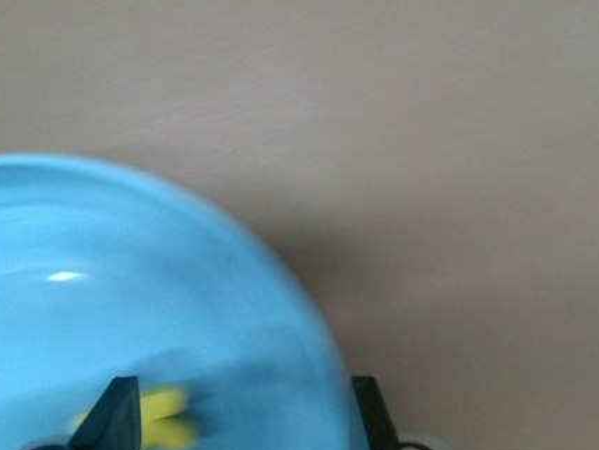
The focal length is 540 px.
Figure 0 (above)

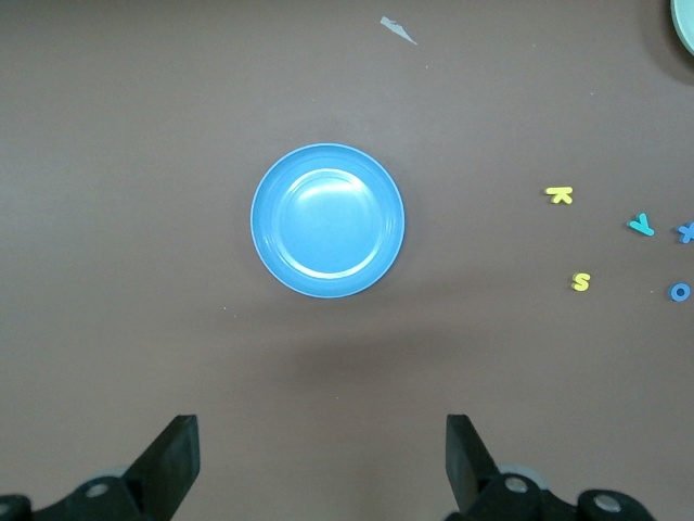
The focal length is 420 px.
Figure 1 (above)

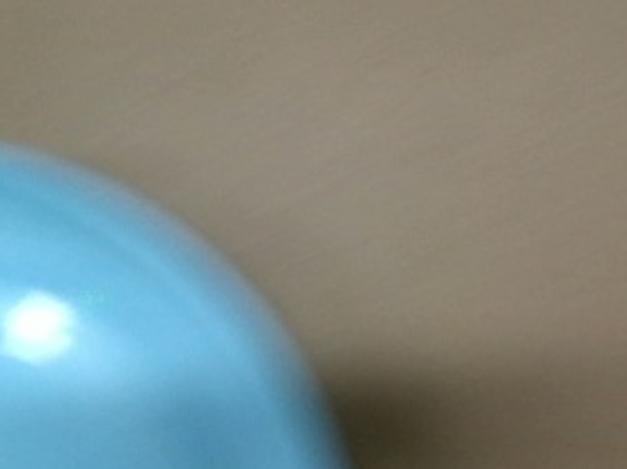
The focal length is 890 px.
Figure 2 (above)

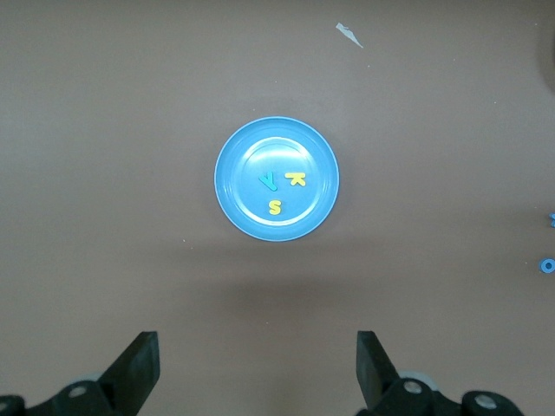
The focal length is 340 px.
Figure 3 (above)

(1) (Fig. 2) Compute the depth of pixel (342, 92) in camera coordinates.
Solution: Looks like 0.225 meters.
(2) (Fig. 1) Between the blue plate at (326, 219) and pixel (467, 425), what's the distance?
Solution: I get 0.437 meters.
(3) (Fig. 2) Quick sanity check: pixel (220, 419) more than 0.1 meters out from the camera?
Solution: yes
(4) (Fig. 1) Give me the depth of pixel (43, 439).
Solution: 0.611 meters from the camera.
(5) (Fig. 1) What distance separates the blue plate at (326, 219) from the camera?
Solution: Close to 0.554 meters.
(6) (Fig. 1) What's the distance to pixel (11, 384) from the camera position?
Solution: Depth: 0.600 meters.
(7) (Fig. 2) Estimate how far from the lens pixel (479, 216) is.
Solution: Roughly 0.223 meters from the viewpoint.
